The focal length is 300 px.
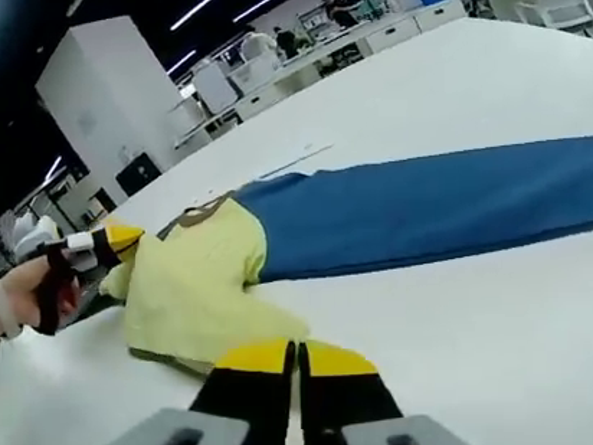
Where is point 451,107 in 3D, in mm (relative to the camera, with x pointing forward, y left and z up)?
(292, -175, 126)

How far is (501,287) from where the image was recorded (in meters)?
0.12

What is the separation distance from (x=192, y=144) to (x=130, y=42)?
1.43m

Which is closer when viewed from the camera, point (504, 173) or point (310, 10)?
point (504, 173)

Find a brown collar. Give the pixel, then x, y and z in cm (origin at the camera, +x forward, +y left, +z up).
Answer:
(199, 213), at (43.0, 14.2, 1.1)

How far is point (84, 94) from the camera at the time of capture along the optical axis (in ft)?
7.36

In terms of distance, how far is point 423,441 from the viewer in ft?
0.17

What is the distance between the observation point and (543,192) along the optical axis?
0.14 m

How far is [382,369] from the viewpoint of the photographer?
13.2 cm

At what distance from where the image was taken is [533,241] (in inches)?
5.07

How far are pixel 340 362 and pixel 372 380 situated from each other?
1.4 centimetres

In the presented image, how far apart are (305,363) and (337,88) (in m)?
0.69

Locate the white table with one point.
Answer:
(562, 320)

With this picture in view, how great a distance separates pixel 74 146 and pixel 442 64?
11.507ft

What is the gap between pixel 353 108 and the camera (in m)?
0.48

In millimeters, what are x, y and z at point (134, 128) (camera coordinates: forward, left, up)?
(2391, 1475, 828)

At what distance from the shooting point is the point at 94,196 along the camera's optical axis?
309.1 centimetres

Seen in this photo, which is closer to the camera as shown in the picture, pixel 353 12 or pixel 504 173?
pixel 504 173

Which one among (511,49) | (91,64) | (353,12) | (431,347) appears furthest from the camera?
(353,12)
